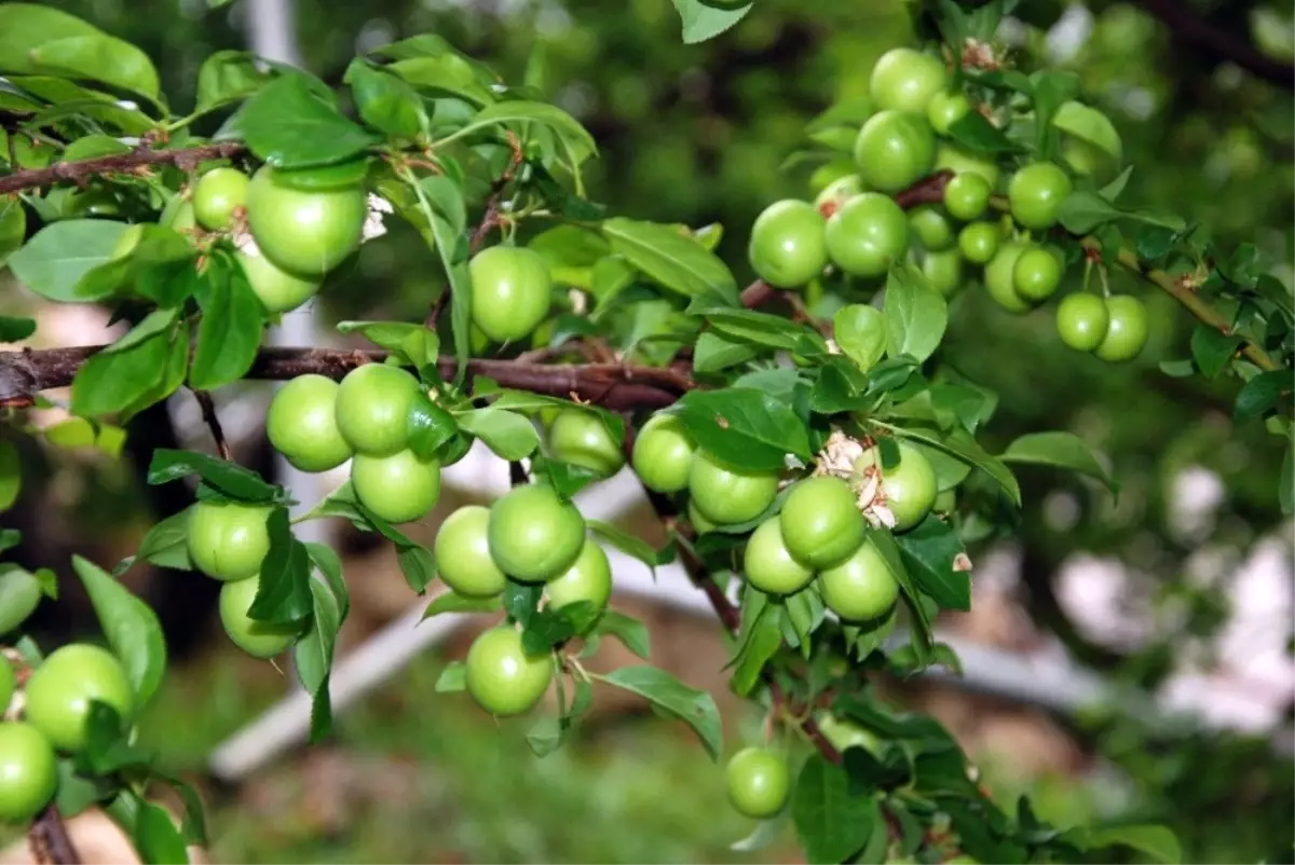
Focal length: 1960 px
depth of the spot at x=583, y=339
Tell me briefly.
Around 70.8 cm.

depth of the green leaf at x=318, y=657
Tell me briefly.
Around 55.7 cm.

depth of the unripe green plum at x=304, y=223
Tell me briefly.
Around 50.5 cm.

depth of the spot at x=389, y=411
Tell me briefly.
Around 52.4 cm.

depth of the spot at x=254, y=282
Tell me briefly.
Around 52.7 cm.

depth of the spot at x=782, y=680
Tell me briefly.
Around 68.6 cm.

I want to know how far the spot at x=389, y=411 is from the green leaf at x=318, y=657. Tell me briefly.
The distance is about 8.1 cm.

